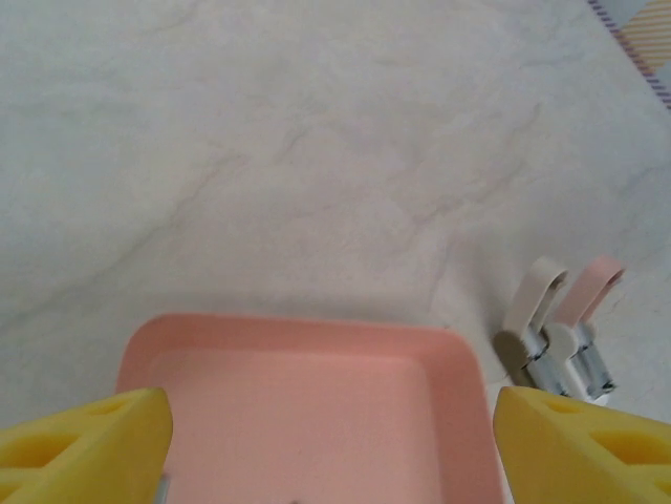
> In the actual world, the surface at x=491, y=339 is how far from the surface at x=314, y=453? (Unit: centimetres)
15 centimetres.
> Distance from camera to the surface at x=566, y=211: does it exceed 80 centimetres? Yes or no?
No.
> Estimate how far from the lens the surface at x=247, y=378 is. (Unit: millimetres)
223 millimetres.
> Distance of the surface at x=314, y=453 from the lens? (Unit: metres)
0.22 metres.
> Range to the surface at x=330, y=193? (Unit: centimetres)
30 centimetres.
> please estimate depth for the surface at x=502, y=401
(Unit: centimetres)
9 centimetres.
